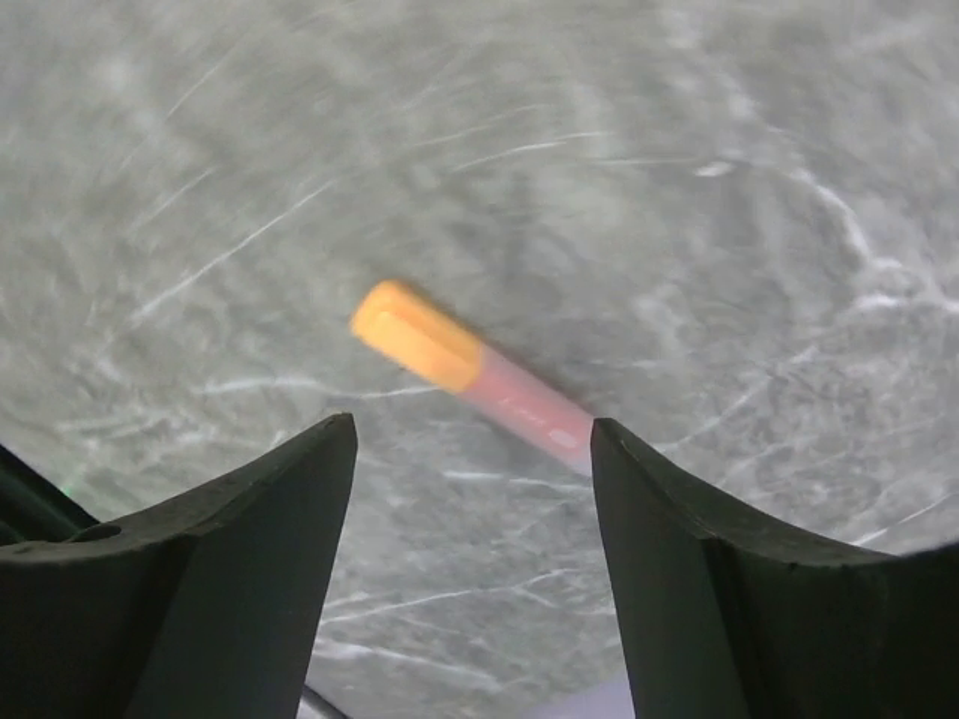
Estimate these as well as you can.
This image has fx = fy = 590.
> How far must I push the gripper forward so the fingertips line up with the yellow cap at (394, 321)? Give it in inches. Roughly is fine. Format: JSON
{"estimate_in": 2}
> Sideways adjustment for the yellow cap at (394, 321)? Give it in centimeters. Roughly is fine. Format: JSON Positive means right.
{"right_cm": -3}
